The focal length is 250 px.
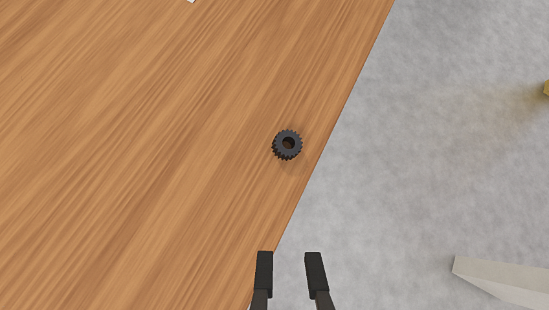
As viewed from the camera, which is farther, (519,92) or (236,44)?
(519,92)

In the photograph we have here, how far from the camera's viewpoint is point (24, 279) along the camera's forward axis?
0.21 metres

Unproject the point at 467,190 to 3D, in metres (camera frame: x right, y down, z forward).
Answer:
(0.923, 0.169, 1.211)

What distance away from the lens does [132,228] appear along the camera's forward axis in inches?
9.20

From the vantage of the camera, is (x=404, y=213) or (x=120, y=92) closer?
(x=120, y=92)

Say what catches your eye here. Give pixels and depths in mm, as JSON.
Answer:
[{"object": "gear", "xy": [290, 139], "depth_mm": 274}]

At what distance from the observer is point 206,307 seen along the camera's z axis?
0.23m

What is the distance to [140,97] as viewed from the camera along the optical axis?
266 mm

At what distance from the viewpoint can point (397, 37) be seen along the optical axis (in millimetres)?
1378

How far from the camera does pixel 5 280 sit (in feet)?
0.68

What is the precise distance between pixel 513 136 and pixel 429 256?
845mm

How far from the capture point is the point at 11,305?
0.20m

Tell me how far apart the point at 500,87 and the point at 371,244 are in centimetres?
120.3

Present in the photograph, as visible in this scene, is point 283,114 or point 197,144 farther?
point 283,114

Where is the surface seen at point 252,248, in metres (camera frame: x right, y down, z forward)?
(-0.022, 0.092, 0.248)

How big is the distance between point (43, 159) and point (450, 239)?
54.96 inches

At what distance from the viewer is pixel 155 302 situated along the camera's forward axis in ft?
0.73

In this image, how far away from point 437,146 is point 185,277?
135.4cm
